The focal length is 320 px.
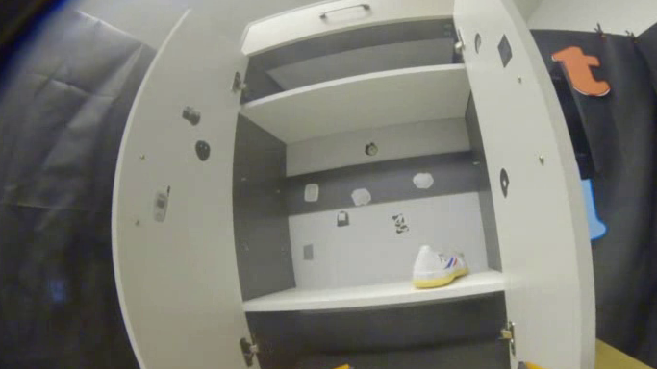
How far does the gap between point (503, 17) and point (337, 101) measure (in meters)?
0.436

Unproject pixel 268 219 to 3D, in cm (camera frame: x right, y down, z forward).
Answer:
(-14.3, 8.7, 72.2)

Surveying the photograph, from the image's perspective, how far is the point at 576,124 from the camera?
0.771 metres

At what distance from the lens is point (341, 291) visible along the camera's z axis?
593 millimetres

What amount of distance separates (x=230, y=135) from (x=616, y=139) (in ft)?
3.719

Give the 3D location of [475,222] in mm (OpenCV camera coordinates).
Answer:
(356, 100, 686)

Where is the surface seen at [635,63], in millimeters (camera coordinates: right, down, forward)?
(1074, -650, 680)

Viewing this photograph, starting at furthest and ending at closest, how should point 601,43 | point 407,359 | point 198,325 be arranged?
point 601,43
point 407,359
point 198,325

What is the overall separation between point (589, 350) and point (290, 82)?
0.891 m

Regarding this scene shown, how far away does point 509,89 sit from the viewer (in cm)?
28.3

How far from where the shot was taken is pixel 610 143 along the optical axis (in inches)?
28.08

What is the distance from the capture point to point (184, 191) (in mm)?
440

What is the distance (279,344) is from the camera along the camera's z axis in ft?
1.875

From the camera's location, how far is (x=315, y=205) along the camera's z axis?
2.673ft

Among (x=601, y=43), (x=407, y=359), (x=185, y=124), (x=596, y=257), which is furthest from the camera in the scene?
(x=601, y=43)

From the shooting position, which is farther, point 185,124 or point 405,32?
point 405,32

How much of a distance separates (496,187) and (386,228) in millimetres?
386

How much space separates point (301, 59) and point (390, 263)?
0.616 meters

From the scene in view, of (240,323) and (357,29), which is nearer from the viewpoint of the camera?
(240,323)

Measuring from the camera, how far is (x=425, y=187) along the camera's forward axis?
0.741 meters

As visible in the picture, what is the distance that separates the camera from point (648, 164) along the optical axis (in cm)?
60.4

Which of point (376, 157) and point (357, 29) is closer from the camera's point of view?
point (357, 29)

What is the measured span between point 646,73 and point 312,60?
1.197 m
